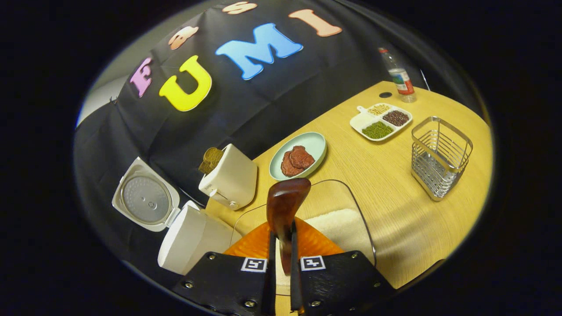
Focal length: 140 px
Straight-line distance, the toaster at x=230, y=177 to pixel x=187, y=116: 536 mm.
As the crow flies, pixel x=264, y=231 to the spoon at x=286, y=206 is 48 mm.
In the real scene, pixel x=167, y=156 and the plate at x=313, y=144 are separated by 881 mm, point to point.
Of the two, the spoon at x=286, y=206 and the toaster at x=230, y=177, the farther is the toaster.
